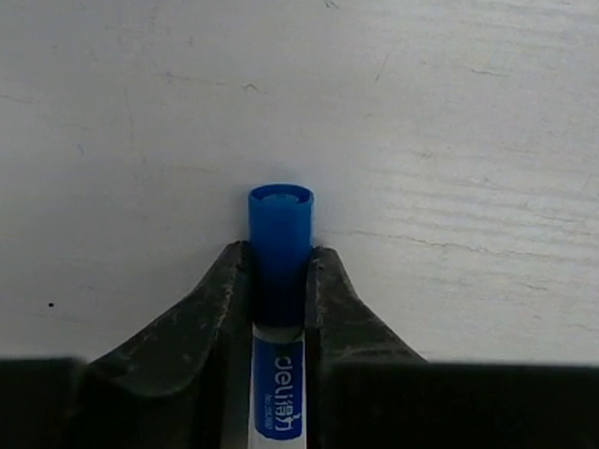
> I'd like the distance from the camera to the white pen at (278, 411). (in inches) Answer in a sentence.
Relative to the camera, the white pen at (278, 411) sits at a depth of 6 in.
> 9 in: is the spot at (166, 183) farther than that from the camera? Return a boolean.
false
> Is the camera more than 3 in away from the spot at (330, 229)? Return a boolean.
true
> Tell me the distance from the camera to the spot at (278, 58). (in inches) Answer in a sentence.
In camera coordinates, the spot at (278, 58) has a depth of 5 in.
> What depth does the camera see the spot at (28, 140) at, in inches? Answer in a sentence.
The image puts the spot at (28, 140) at a depth of 6 in.
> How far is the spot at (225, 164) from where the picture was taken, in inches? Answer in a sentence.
From the viewpoint of this photo, the spot at (225, 164) is 6 in away.
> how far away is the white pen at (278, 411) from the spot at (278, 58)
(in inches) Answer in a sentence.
Measured point to point, the spot at (278, 58) and the white pen at (278, 411) are 3 in apart.
